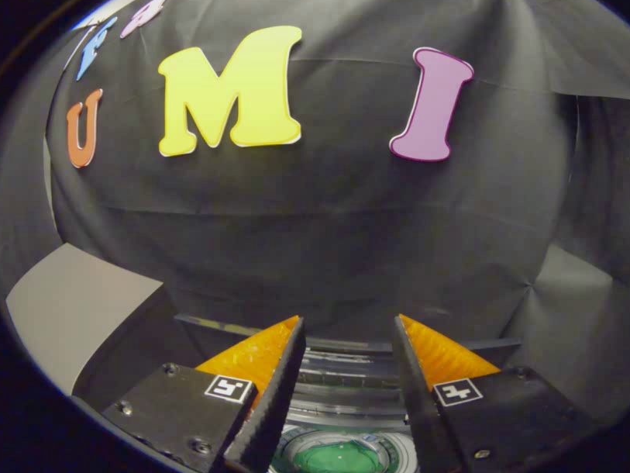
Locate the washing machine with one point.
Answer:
(339, 437)

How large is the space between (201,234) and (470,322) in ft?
2.717

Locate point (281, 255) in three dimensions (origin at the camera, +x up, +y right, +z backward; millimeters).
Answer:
(-57, -89, -670)

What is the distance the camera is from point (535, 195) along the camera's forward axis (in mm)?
397

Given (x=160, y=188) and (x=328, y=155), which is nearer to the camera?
(x=328, y=155)

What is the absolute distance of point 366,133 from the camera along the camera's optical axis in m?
0.470

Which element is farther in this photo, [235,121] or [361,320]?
[361,320]

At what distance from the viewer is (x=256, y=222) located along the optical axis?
61.5cm

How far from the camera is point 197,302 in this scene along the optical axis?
82.0cm

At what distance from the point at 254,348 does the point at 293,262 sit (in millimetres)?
572

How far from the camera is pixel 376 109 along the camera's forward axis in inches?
17.14

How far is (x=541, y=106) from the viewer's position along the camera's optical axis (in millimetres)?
306

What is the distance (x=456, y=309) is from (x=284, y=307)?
0.540 metres

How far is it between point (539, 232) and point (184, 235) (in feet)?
3.006

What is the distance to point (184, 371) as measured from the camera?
7.4 cm

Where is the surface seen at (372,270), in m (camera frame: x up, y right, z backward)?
(-0.108, 0.156, -0.683)

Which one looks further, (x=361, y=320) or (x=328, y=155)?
(x=361, y=320)

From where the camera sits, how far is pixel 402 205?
1.879 ft
